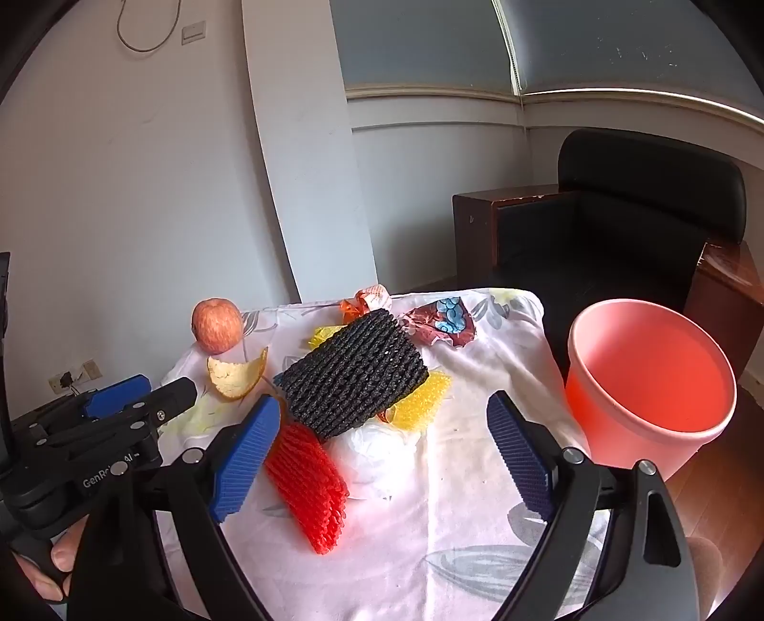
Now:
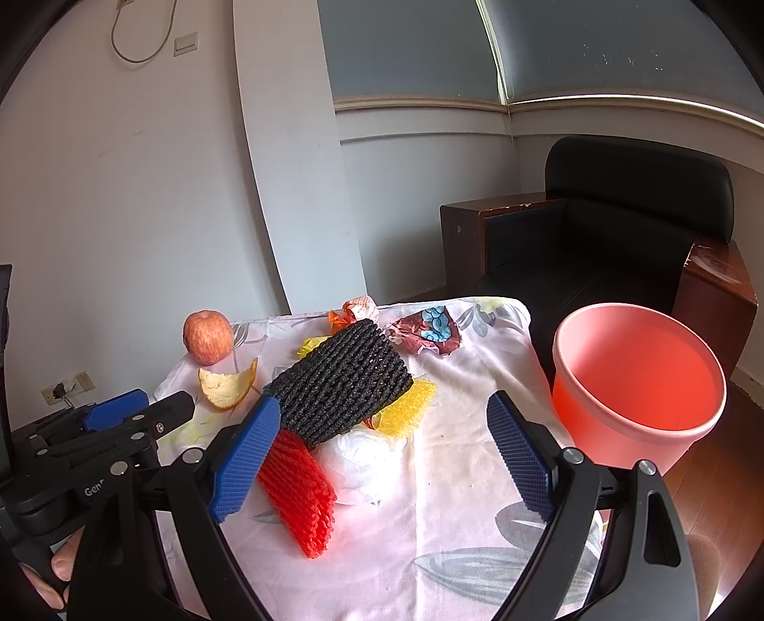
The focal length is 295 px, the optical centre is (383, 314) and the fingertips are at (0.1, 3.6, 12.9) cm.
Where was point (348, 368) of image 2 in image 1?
[363, 360]
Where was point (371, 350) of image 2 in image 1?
[387, 342]
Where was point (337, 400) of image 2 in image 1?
[351, 393]
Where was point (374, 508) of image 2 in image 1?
[385, 503]
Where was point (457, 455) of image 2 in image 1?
[470, 450]
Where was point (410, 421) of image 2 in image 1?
[425, 415]
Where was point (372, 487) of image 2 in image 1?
[384, 482]
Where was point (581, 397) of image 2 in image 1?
[595, 393]
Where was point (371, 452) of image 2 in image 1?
[385, 446]
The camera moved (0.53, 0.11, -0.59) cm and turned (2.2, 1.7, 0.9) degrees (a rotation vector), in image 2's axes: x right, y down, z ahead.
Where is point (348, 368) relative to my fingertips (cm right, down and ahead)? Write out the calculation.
Same point in image 1: (363, 360)
Lens distortion: small
Corrected for the turn = (363, 360) rotated by (-2.2, -1.7, -0.9) degrees = (355, 372)
Shift in x = 355 - 348 = 7 px, too small to triangulate
Depth ≈ 20.9 cm
Right of the camera = (x - centre x) · depth / focal length = (348 - 383) · 20.9 / 295 = -2.5 cm
Down from the camera = (y - centre y) · depth / focal length = (368 - 314) · 20.9 / 295 = 3.8 cm
From the fingertips = (right, down, depth) - fingertips = (-2.5, 3.8, 20.9) - (0.1, 3.6, 12.9) = (-2.6, 0.2, 8.0) cm
Between the fingers? no
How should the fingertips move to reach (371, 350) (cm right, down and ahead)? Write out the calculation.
Same point in image 1: (387, 342)
Lens distortion: small
Corrected for the turn = (387, 342) rotated by (-2.2, -1.7, -0.9) degrees = (379, 353)
Shift in x = 379 - 371 = 8 px, too small to triangulate
Depth ≈ 21.8 cm
Right of the camera = (x - centre x) · depth / focal length = (371 - 383) · 21.8 / 295 = -0.9 cm
Down from the camera = (y - centre y) · depth / focal length = (350 - 314) · 21.8 / 295 = 2.7 cm
From the fingertips = (right, down, depth) - fingertips = (-0.9, 2.7, 21.8) - (0.1, 3.6, 12.9) = (-1.0, -0.9, 8.9) cm
Between the fingers? no
